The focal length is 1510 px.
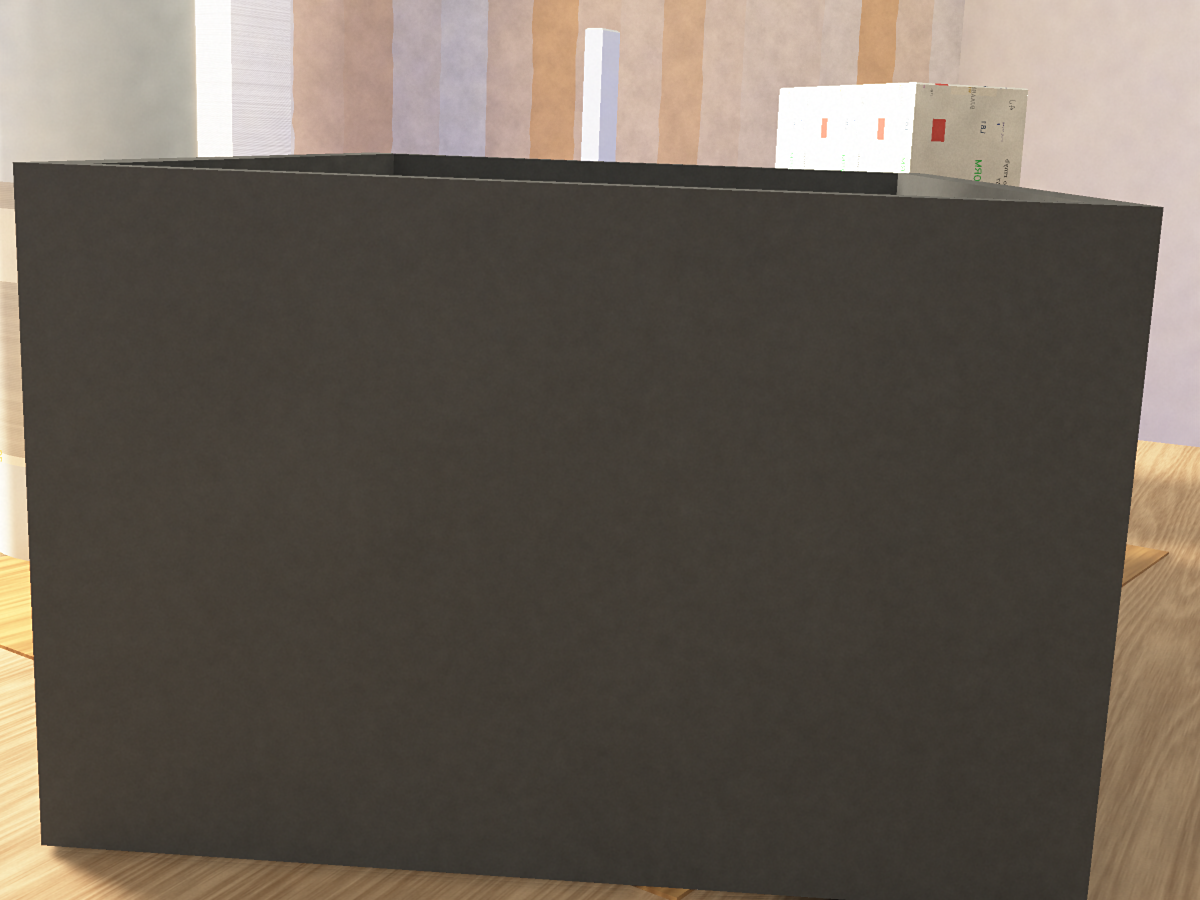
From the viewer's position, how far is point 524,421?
35.1cm

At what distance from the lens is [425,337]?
34.8 centimetres

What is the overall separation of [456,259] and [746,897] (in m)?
0.17

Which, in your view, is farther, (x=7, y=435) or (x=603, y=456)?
(x=7, y=435)

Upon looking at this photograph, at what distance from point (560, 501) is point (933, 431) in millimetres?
88

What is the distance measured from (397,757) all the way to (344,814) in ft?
0.07

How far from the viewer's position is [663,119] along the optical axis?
435.3 centimetres

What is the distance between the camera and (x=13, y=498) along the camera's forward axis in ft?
2.05

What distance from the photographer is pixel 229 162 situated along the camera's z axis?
46.3 cm

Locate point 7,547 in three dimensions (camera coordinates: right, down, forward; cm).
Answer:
(-24.9, 4.1, 63.2)

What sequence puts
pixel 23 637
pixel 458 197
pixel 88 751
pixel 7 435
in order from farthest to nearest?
1. pixel 7 435
2. pixel 23 637
3. pixel 88 751
4. pixel 458 197

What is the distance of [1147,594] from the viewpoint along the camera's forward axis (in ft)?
2.11

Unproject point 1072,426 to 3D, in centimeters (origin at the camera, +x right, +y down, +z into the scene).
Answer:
(10.7, -0.5, 34.2)

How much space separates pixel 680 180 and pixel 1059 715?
1.302ft

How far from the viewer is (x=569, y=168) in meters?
0.70

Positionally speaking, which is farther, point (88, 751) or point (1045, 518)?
point (88, 751)

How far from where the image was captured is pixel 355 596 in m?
0.36

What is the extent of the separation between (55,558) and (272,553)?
2.12 inches

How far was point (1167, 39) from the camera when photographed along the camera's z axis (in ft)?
12.96

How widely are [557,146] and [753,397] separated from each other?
13.069 ft

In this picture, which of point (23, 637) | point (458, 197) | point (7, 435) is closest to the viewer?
point (458, 197)

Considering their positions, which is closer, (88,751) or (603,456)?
(603,456)

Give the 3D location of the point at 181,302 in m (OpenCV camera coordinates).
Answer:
(-0.097, -0.034, 0.351)
